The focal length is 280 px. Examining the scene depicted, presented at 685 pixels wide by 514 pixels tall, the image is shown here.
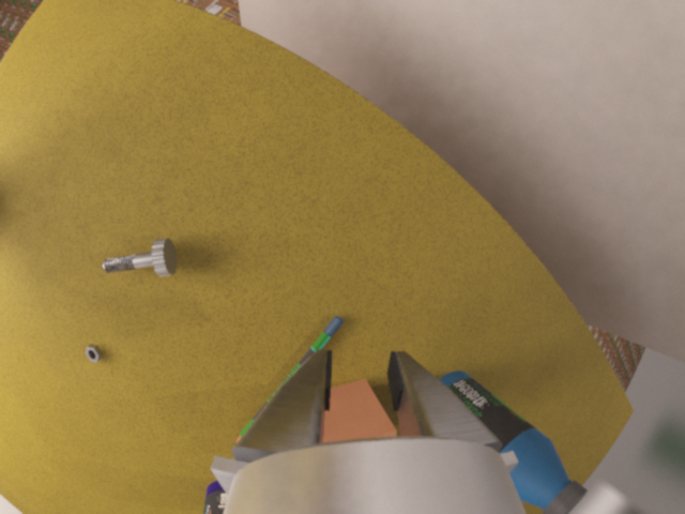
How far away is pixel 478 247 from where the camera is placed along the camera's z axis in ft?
0.712

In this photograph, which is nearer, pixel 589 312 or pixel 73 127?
pixel 73 127

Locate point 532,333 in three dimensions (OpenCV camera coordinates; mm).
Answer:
(213, 86, 254)

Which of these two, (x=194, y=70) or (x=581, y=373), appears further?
(x=581, y=373)

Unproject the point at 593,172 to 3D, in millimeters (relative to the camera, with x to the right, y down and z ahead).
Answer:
(490, -164, 369)

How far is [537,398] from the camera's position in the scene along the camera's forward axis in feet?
0.930

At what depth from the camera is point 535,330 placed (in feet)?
0.835

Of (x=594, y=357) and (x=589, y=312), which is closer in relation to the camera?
(x=594, y=357)

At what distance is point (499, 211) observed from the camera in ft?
2.638

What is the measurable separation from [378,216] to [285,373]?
0.133 m

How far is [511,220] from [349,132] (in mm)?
830

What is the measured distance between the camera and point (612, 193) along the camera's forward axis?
0.363 m

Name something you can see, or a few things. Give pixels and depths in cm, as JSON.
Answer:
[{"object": "pencil", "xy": [317, 345], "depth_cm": 18.8}, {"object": "nut", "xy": [92, 354], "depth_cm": 15.1}, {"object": "bolt", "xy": [160, 259], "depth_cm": 14.1}, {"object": "bottle", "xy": [527, 444], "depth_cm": 12.5}]

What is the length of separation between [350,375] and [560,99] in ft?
1.625

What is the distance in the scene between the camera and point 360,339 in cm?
20.3

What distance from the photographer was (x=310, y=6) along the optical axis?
0.404 m

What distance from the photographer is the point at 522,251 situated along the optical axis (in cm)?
23.1

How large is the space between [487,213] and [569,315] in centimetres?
21.3
